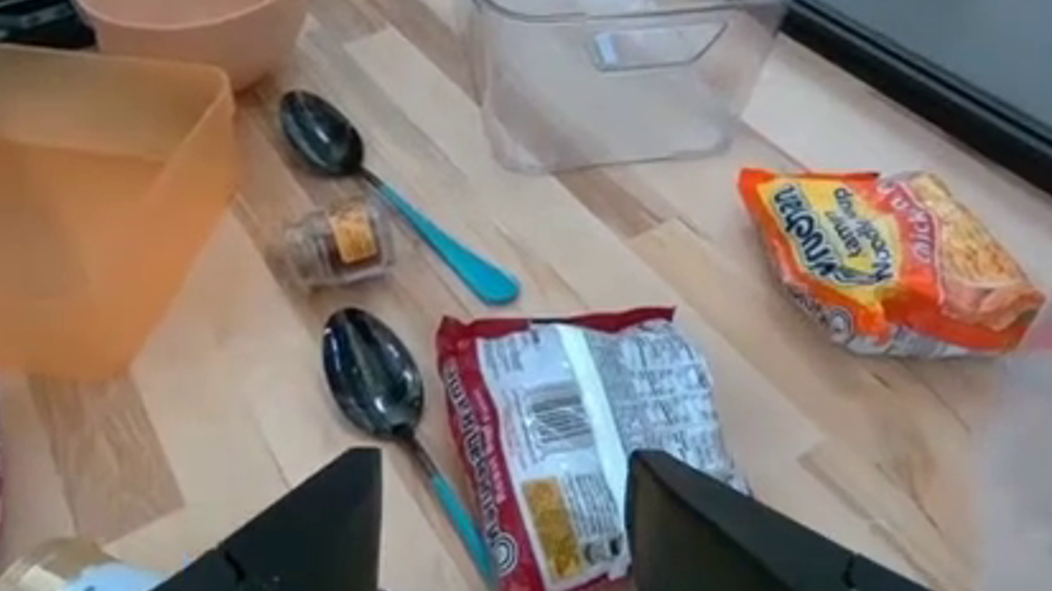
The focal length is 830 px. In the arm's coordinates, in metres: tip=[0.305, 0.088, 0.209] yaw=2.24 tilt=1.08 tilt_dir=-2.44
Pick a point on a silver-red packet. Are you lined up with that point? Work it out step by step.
Silver-red packet: at (569, 452)
Going straight down, the gripper lands: below the picture
Offset right in the picture ≈ 0.033 m
Offset up in the picture ≈ 0.123 m
Picture right, in the arm's axes = (cos(yaw), sin(yaw)) = (cos(2.24), sin(2.24)) = (-0.620, 0.784)
Picture up, in the arm's axes = (-sin(yaw), cos(yaw)) = (-0.784, -0.620)
Move = offset right × picture right + offset up × picture up = 0.033 × (-0.620, 0.784) + 0.123 × (-0.784, -0.620) = (-0.117, -0.050) m
New position = tip + move = (0.305, 0.088) + (-0.117, -0.050) = (0.188, 0.038) m
Distance to move = √((-0.117)² + (-0.050)²) = 0.127 m
Lined up (within 0.02 m)? 0.127 ≥ 0.02, so no
